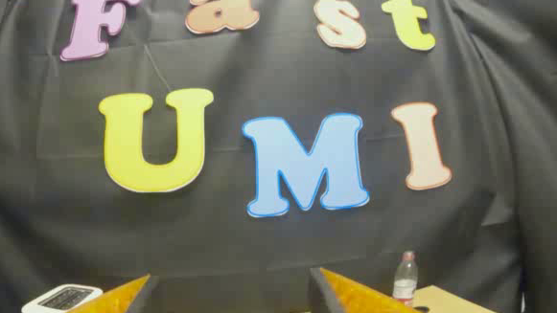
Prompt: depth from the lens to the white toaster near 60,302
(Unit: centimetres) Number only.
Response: 49.5

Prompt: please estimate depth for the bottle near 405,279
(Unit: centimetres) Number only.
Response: 71.2

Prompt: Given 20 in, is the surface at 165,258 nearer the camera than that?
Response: no

